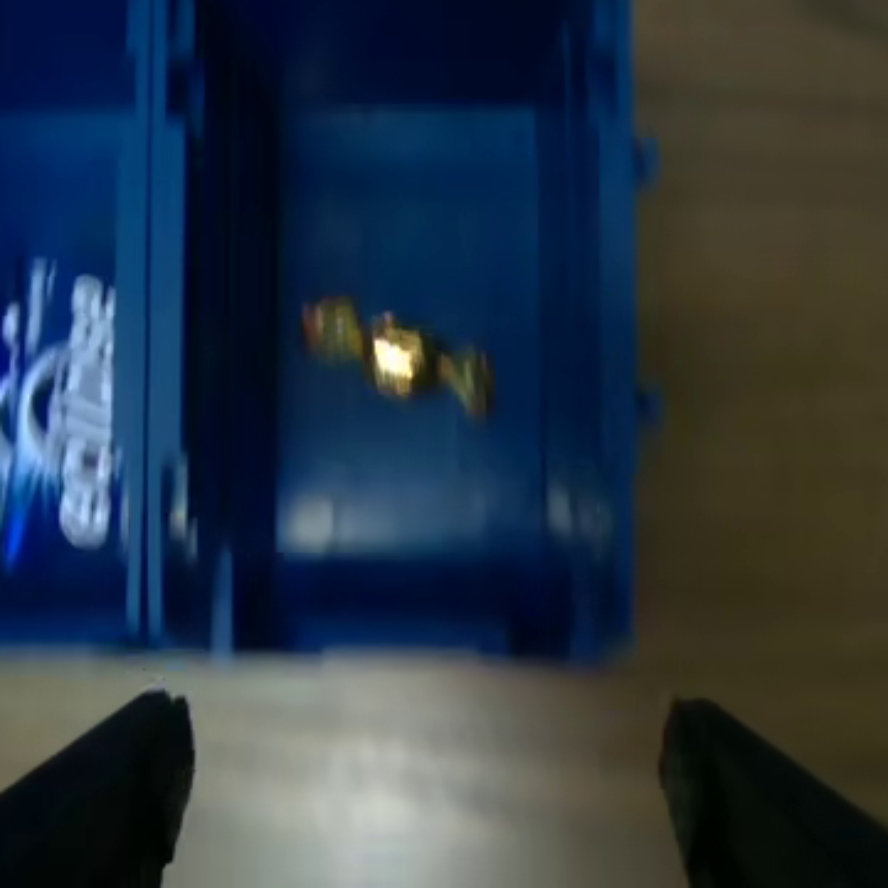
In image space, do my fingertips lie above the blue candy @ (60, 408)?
No.

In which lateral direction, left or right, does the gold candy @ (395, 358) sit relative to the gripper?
Left, no doubt.

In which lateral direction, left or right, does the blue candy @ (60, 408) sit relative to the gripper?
Left, no doubt.

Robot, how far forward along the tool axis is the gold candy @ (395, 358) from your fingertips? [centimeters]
14.7 centimeters.

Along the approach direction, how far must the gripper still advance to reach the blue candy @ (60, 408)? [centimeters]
Estimated 10.2 centimeters.

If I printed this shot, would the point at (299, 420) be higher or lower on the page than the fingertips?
The point at (299, 420) is higher in the shot.

